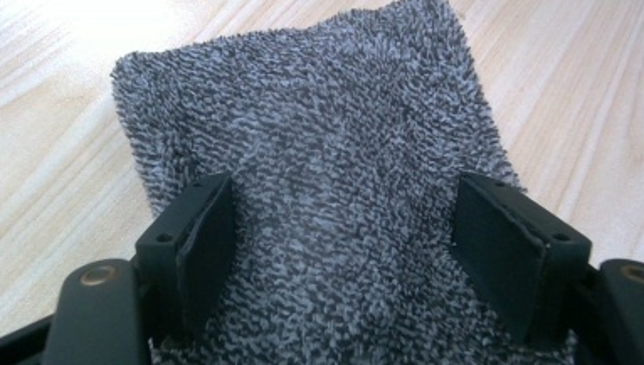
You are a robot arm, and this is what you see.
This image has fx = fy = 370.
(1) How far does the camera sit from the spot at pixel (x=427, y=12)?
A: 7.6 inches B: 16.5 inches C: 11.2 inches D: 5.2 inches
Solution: D
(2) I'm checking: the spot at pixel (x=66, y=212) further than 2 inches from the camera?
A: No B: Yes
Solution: B
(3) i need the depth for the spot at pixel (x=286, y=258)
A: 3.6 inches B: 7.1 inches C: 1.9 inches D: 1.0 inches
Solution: A
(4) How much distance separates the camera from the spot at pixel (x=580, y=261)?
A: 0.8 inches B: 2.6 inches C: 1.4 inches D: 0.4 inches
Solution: B
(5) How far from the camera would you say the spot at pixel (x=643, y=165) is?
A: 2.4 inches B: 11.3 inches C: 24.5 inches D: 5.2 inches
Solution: D
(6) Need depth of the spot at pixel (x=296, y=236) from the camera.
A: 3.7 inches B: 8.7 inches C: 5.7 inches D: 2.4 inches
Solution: A
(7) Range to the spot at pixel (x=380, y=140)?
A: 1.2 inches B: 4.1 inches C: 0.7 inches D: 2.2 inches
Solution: B
